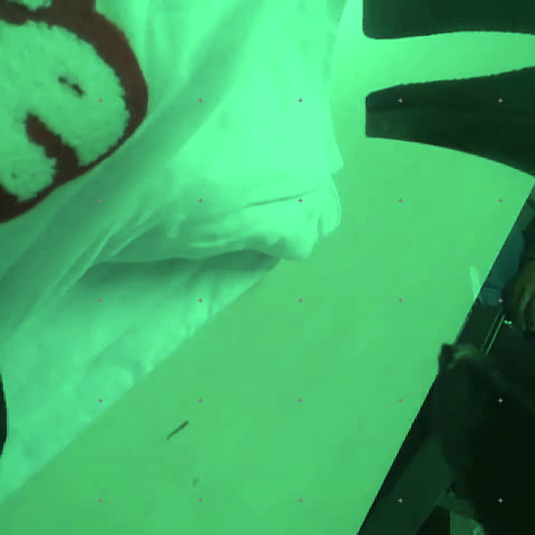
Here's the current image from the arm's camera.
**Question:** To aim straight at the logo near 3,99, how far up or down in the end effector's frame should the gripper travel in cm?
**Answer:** Up by 5.7 cm

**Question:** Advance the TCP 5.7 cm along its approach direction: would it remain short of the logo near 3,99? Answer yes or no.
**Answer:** No

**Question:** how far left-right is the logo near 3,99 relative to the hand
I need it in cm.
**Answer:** Left by 5.2 cm

